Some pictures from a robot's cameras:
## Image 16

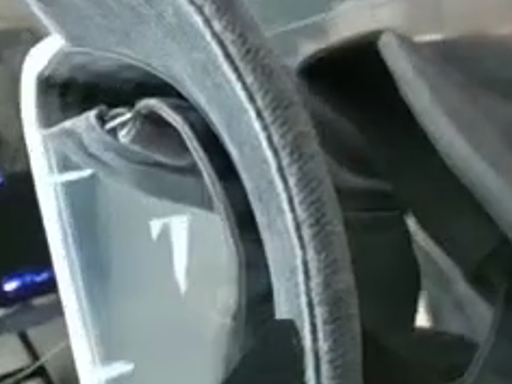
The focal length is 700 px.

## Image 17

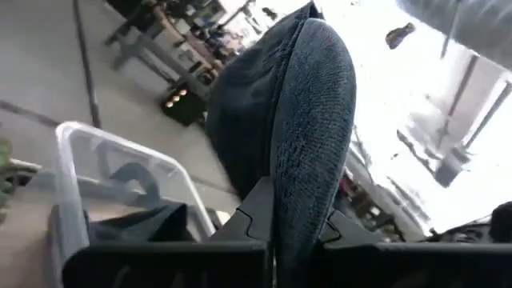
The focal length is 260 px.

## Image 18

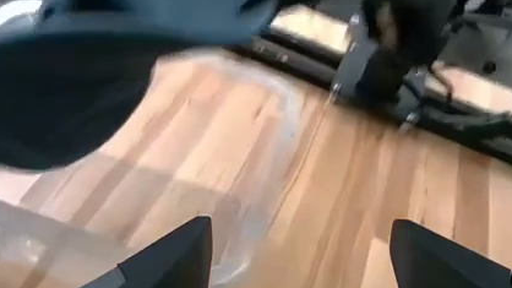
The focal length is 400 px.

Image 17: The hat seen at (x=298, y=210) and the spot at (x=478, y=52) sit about 272 centimeters from each other.
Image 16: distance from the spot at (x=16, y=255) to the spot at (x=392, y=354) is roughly 278 centimeters
